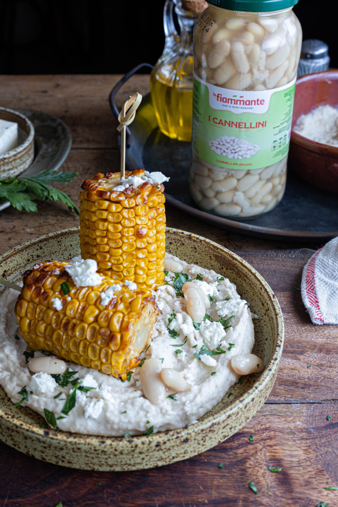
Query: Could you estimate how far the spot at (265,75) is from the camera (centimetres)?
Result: 52.4 centimetres
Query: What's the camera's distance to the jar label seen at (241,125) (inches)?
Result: 21.5 inches
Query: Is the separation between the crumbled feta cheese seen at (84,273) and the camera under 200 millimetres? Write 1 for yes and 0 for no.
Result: 0
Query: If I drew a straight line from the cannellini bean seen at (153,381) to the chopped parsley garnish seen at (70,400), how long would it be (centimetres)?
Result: 4.7 centimetres
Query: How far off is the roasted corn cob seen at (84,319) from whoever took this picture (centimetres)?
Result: 41.6 centimetres
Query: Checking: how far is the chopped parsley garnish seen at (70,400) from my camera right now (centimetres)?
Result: 40.7 centimetres
